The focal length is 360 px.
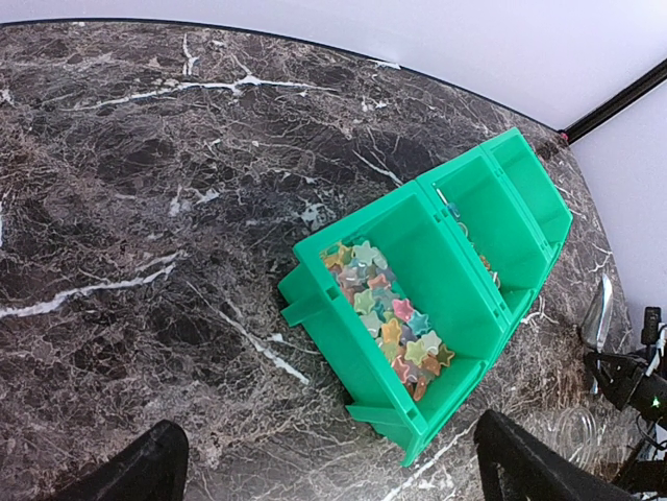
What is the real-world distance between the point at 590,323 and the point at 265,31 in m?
0.622

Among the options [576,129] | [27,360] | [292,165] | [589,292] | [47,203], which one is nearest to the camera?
[27,360]

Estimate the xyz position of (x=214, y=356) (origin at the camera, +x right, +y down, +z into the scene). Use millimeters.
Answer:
(-78, 73, 237)

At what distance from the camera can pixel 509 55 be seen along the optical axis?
0.489 meters

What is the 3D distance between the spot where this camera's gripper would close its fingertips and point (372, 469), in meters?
0.203

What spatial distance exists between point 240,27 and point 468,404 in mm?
504

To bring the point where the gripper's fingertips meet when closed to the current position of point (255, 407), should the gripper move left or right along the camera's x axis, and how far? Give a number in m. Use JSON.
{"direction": "left", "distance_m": 0.052}

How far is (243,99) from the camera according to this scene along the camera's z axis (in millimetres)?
326

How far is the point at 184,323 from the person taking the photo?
0.236 metres

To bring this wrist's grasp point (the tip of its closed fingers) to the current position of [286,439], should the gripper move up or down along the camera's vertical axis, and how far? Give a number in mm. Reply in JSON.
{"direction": "down", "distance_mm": 82}

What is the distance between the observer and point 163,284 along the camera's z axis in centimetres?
23.9

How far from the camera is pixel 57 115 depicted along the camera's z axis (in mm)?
240

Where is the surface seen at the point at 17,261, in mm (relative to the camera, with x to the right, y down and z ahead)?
(-224, 7, 193)

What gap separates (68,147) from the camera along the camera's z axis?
23.7cm

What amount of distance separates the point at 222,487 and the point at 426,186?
0.269m

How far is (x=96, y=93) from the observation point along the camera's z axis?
262 mm

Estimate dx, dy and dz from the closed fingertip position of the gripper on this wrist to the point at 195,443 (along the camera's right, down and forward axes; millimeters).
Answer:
(-91, 76, 117)

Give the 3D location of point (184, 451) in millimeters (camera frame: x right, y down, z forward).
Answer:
(-43, 61, 92)

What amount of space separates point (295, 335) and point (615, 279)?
70.0 cm

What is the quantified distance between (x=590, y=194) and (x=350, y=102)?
2.064 feet

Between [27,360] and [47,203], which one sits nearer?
[27,360]

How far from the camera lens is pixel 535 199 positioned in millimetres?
411

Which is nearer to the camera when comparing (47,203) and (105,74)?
(47,203)

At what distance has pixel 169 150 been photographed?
275 mm

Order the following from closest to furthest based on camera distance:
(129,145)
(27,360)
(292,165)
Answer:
1. (27,360)
2. (129,145)
3. (292,165)

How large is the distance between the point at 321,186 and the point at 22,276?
0.869 feet

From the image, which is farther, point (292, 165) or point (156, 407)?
point (292, 165)
